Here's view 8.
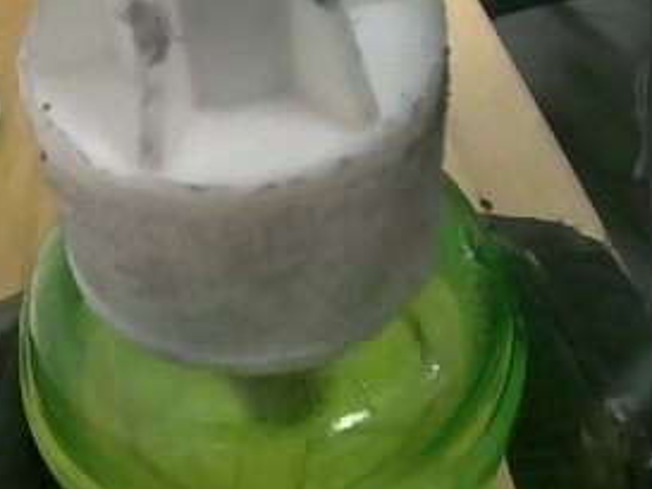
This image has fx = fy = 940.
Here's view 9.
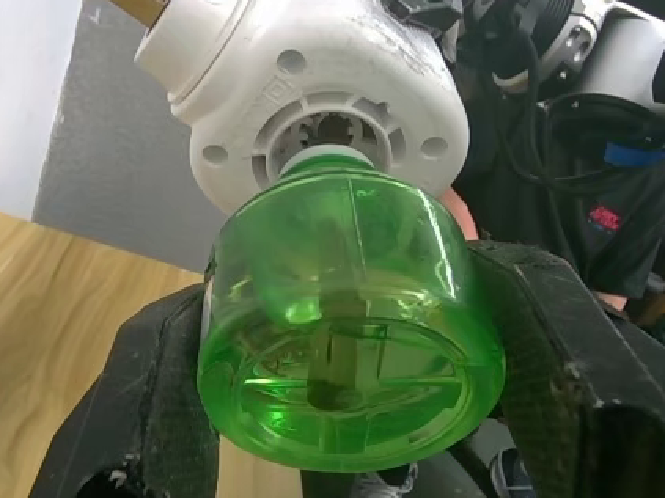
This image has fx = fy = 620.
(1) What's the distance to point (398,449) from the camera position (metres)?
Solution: about 0.098 meters
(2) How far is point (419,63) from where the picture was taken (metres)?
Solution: about 0.127 meters
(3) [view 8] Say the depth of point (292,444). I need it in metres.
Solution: about 0.068 meters
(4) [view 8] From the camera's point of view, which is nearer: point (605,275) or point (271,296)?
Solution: point (271,296)
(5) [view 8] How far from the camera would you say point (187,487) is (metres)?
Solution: about 0.067 meters
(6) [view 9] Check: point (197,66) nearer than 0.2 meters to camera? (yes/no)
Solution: yes
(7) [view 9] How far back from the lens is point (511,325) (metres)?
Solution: about 0.082 meters
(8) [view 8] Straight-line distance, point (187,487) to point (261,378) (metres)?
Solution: about 0.010 meters
